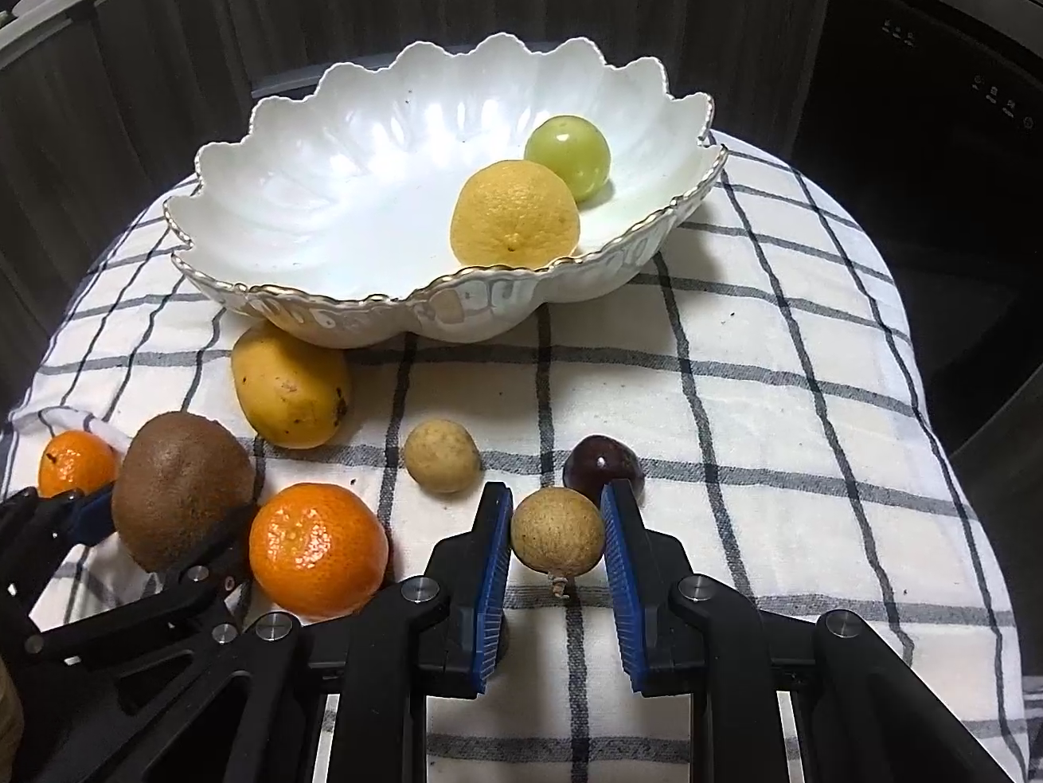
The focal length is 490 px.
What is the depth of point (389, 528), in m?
0.165
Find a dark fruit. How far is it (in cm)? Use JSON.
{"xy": [598, 460], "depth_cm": 15.8}
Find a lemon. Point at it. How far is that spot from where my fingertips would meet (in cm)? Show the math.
Where the fingertips would meet: pixel (558, 502), depth ≈ 12.9 cm
Lemon: pixel (514, 215), depth ≈ 18.0 cm
Ahead = object depth - fingertip depth = 18.0 - 12.9 = 5.1 cm
Right of the fingertips ≈ -1.6 cm
Down from the fingertips ≈ -9.4 cm
Straight-line distance = √(ahead² + right² + down²) = √(5.1² + (-1.6)² + (-9.4)²) = 10.8 cm
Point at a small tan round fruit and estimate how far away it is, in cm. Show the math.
Position in the image: (439, 452)
Edge pixels: (423, 422), (458, 491)
Apparent span = √((458 - 423)² + (491 - 422)²) = 77 px
Physical span ≈ 2.7 cm
Distance from the camera = focal length × physical span / apparent span = 490 × 2.7 / 77 = 17.2 cm
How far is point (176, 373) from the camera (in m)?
0.205
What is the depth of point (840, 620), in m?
0.060
